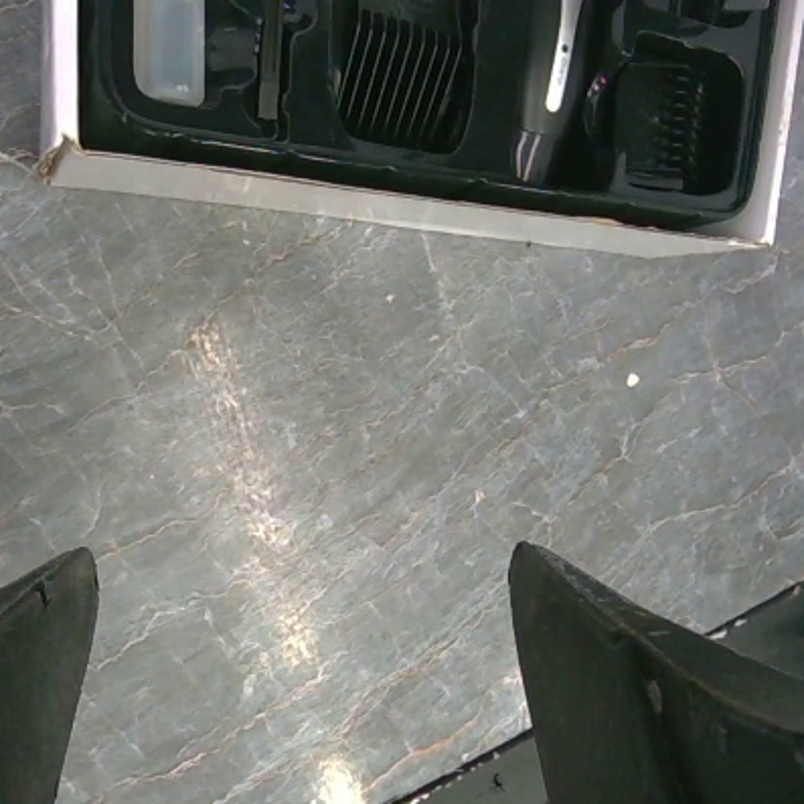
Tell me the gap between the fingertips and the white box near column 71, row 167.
Roughly 15.1 centimetres.
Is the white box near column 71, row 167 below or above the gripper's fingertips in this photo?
Above.
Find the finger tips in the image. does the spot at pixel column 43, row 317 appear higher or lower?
Higher.
